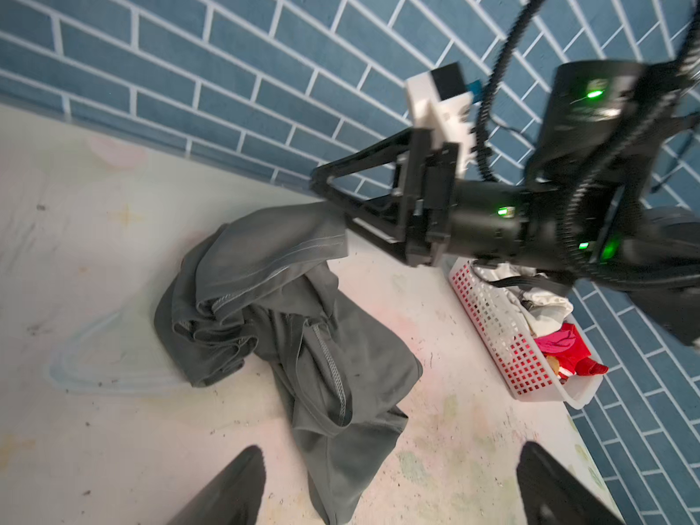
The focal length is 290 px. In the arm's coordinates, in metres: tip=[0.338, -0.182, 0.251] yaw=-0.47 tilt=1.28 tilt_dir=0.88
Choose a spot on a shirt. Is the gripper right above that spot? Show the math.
Shirt: pixel (335, 473)
Where the gripper would land: below the picture
Offset right in the picture ≈ 0.100 m
Offset up in the picture ≈ 0.046 m
Picture right, in the arm's axes = (cos(yaw), sin(yaw)) = (cos(-0.47), sin(-0.47)) = (0.892, -0.453)
Picture up, in the arm's axes = (-sin(yaw), cos(yaw)) = (0.453, 0.892)
Move = offset right × picture right + offset up × picture up = 0.100 × (0.892, -0.453) + 0.046 × (0.453, 0.892) = (0.110, -0.004) m
Goal = tip + move = (0.338, -0.182) + (0.110, -0.004) = (0.448, -0.186) m
Length of the move = √(0.110² + (-0.004)²) = 0.110 m
Lined up (within 0.02 m)? 0.110 ≥ 0.02, so no
